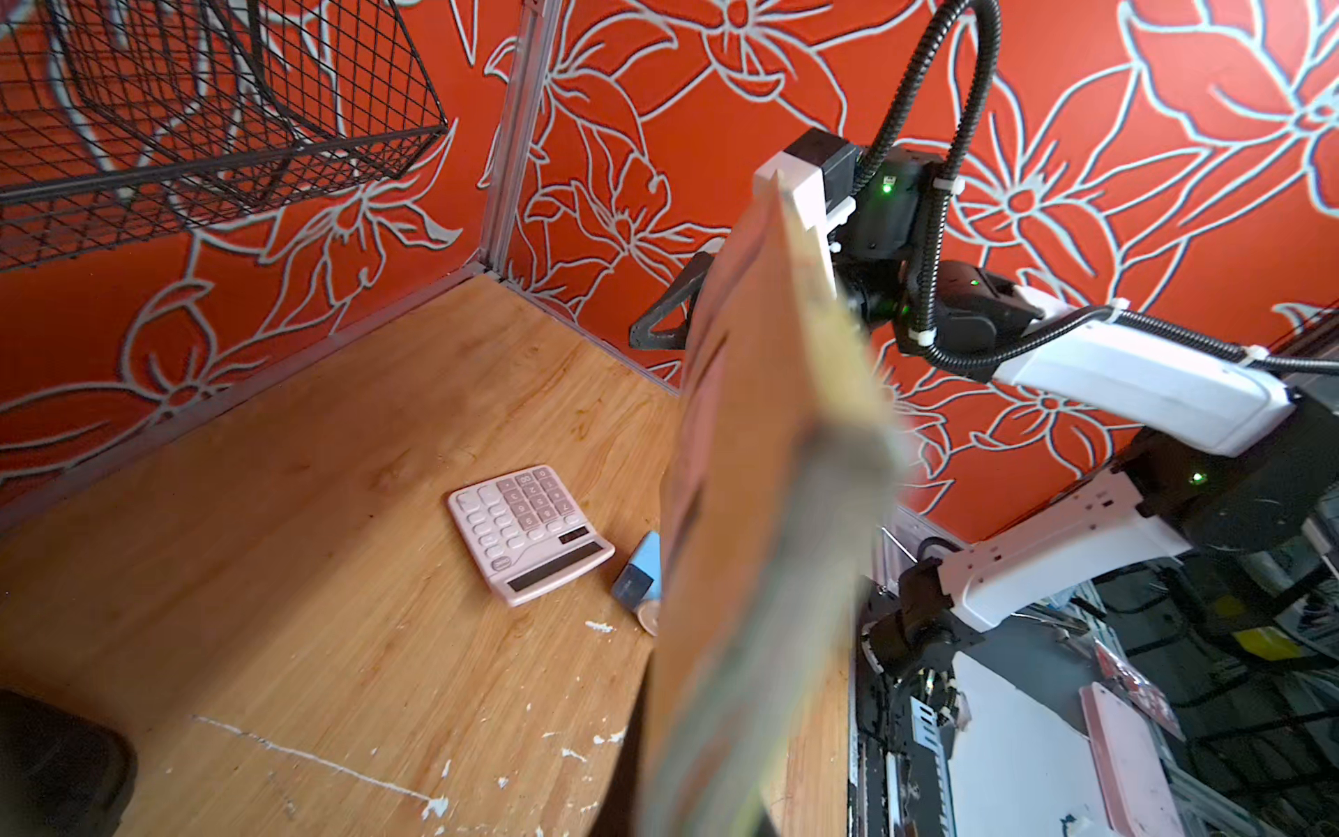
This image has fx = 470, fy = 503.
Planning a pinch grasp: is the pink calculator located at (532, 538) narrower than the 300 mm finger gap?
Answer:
Yes.
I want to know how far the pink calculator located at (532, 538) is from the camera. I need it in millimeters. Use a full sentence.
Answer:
The pink calculator located at (532, 538) lies at roughly 476 mm from the camera.
